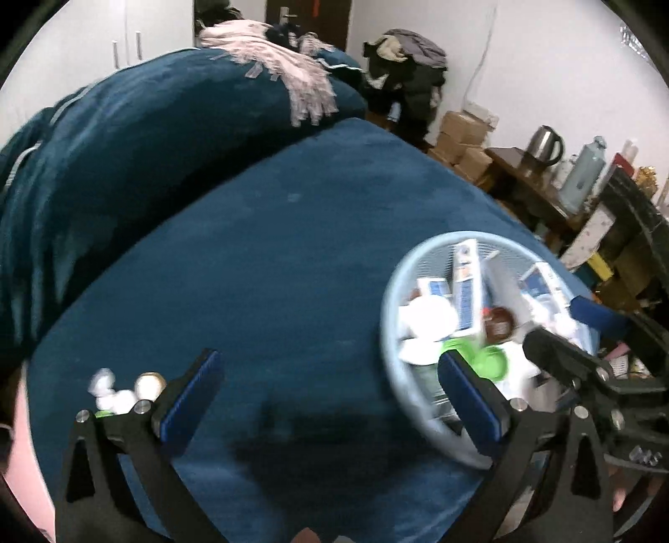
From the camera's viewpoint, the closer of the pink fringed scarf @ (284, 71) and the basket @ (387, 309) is the basket.
